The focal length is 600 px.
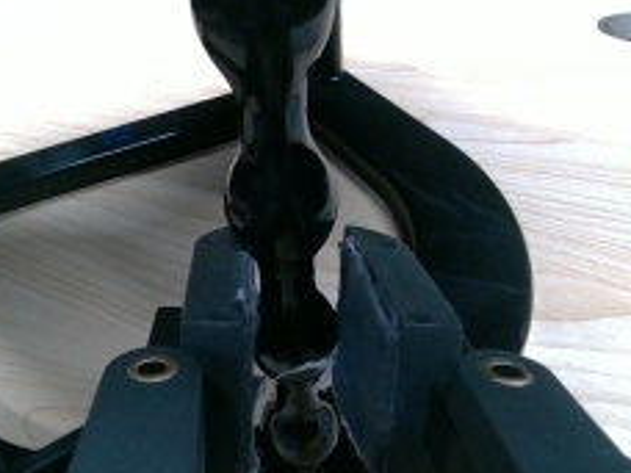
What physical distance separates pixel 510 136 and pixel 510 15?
0.158 meters

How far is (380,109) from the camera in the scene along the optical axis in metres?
0.293

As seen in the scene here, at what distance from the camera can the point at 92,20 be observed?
0.473m

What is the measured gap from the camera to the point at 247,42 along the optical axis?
0.081 m

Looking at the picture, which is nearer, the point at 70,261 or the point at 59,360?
the point at 59,360

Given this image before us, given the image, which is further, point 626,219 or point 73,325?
point 626,219

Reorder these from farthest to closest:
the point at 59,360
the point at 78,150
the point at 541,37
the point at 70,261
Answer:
the point at 541,37, the point at 78,150, the point at 70,261, the point at 59,360

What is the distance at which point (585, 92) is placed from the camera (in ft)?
1.090

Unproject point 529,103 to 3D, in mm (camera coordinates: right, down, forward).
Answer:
(109, -68, 327)

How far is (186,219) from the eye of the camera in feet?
0.855

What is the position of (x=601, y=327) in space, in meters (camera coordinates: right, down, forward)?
(0.093, 0.030, 0.207)

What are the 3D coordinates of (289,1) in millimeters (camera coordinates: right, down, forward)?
(-4, -31, 79)

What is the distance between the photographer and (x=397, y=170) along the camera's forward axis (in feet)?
0.827

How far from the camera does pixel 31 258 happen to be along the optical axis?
0.801 ft

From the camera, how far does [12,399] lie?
18.8 centimetres

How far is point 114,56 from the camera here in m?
0.412

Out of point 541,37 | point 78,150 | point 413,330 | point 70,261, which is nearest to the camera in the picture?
point 413,330

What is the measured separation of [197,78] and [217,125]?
0.079 m

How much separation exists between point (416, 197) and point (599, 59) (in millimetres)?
193

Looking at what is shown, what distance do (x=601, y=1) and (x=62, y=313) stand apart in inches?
15.71

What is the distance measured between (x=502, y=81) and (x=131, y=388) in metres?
0.324

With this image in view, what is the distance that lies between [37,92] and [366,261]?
0.351m

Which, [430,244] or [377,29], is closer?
[430,244]
